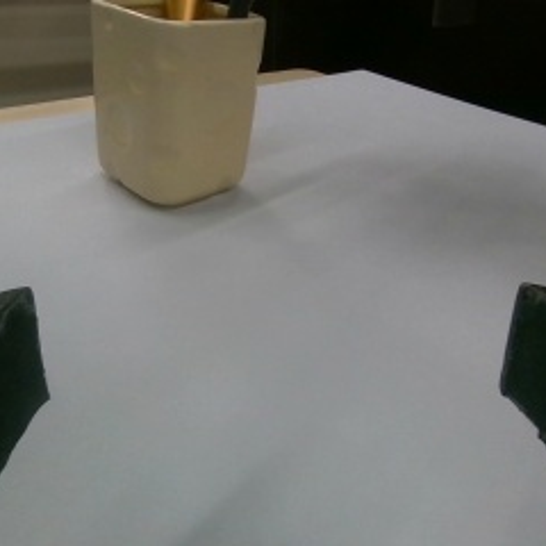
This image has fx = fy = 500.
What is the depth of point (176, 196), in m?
0.304
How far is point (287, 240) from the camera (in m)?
0.298
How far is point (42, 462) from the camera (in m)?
0.165
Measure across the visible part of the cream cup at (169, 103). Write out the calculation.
Actual size ~ 9.6 cm
Endpoints: (96, 103), (253, 103)
Size in pixels = 253 - 96 = 157 px
